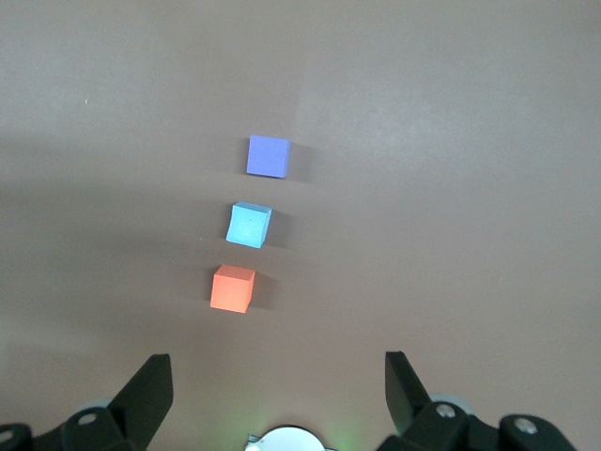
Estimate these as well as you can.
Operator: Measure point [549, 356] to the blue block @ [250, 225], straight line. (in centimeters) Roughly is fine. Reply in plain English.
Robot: The estimated distance from the blue block @ [250, 225] to point [549, 356] is 61 cm.
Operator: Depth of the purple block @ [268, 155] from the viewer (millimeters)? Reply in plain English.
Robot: Looking through the camera, the purple block @ [268, 155] is about 574 mm away.
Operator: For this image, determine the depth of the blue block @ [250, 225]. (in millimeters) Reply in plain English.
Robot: The blue block @ [250, 225] is at a depth of 600 mm.
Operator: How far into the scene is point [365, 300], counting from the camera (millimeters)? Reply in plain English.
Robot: The camera sees point [365, 300] at a depth of 675 mm.
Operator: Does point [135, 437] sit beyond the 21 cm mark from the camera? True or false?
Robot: false
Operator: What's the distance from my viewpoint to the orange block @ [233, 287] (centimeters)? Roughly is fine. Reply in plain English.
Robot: The orange block @ [233, 287] is at a depth of 62 cm.
